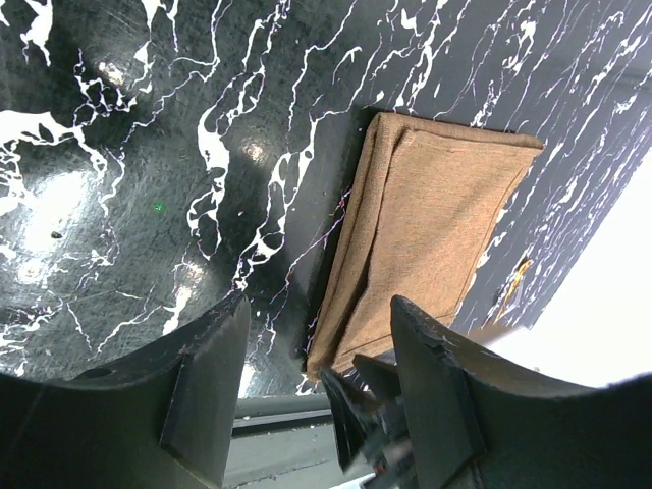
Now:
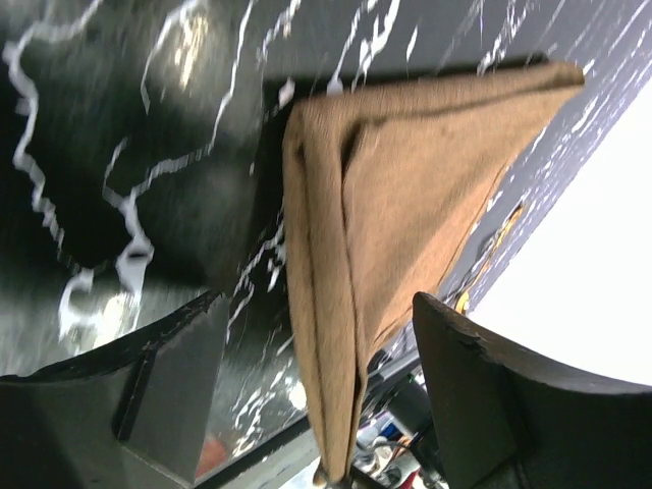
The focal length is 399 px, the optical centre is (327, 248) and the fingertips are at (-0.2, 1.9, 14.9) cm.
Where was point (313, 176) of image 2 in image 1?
[377, 146]
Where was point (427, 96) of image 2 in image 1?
[438, 126]
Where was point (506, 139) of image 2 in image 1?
[492, 175]
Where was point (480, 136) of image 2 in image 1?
[473, 165]
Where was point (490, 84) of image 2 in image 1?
[475, 132]
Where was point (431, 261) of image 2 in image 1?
[448, 275]
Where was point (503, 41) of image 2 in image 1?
[488, 106]
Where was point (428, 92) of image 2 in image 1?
[439, 125]
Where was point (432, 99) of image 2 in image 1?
[441, 129]
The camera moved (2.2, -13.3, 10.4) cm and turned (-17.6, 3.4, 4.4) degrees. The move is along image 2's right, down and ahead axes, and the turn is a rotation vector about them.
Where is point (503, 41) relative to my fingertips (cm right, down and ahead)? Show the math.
In image 1: (488, 106)
Lens distortion: small
Without the rotation = (488, 106) rotated by (17.6, -3.4, -4.4) degrees = (470, -63)
Parallax in y = -63 - 41 = -104 px
Pixels from centre = -63 - 248 = -311 px
Depth = (focal length * move down - pixels from centre * move ahead) / parallax = (399 * (-13.3) - (-311) * 10.4) / (-104) = (-5306.7 - (-3234.4)) / (-104) = -2072.3 / (-104) = 19.9 cm
Right of the camera: about 9.0 cm
Down from the camera: about -10.4 cm
Offset = (right, down, depth) - fingertips = (9.0, -10.4, 19.9) - (-0.2, 1.9, 14.9) = (9.2, -12.3, 5.0) cm
Is that point where the fingertips would close? no
